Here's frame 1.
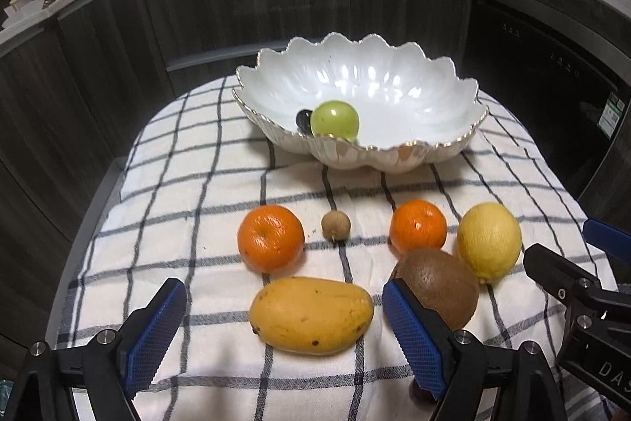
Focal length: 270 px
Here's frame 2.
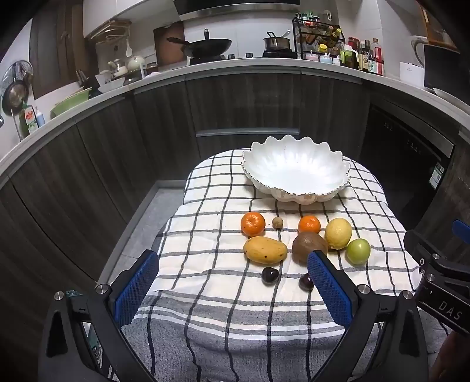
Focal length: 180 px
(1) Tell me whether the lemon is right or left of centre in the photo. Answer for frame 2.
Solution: right
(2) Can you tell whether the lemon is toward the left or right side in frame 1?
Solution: right
